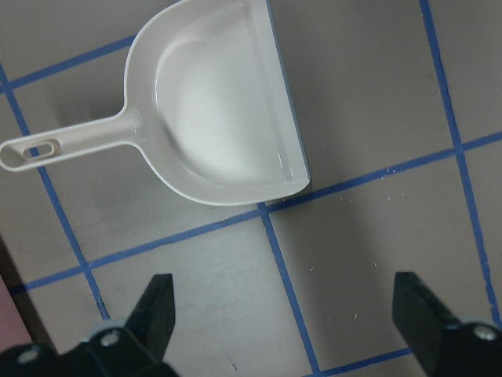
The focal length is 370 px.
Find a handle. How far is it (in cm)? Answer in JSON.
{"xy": [34, 151], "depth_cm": 37.3}
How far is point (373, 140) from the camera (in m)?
0.427
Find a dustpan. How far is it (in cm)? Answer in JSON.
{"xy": [206, 114], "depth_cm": 42.0}
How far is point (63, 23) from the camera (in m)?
0.412
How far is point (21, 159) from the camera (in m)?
0.356
